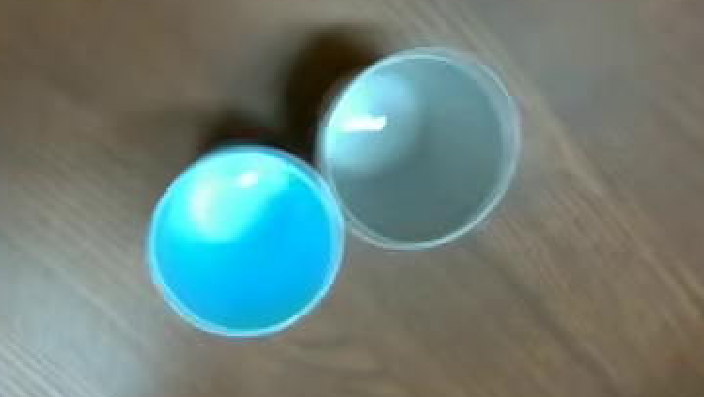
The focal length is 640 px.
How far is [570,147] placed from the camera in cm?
35.6

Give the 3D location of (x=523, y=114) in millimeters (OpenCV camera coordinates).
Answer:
(86, -43, 346)

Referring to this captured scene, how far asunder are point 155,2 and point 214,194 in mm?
107

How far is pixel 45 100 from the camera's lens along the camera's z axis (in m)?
0.29

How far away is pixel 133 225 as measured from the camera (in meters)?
0.32

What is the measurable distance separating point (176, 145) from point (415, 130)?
120 mm

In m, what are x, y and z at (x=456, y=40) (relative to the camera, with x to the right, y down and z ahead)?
(0.050, -0.078, 0.329)

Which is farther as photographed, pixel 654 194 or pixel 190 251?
pixel 654 194

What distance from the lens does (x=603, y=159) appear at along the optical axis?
362 mm

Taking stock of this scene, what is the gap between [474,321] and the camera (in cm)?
37.1

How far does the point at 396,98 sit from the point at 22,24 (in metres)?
0.18

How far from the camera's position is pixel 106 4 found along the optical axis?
289 mm

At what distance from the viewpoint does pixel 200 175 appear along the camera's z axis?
242 millimetres

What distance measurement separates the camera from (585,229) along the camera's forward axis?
14.60 inches

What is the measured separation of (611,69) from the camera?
1.148 feet

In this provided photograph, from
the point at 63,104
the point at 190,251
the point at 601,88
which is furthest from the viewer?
the point at 601,88

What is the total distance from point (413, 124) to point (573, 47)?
0.09m

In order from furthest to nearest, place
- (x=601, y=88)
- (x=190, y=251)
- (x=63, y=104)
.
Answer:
1. (x=601, y=88)
2. (x=63, y=104)
3. (x=190, y=251)

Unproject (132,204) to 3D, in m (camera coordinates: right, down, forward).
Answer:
(-0.113, 0.003, 0.314)

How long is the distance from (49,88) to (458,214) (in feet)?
0.65

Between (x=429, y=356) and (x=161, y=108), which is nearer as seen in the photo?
(x=161, y=108)

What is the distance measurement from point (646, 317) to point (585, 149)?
0.11m

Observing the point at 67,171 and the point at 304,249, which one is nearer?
the point at 304,249
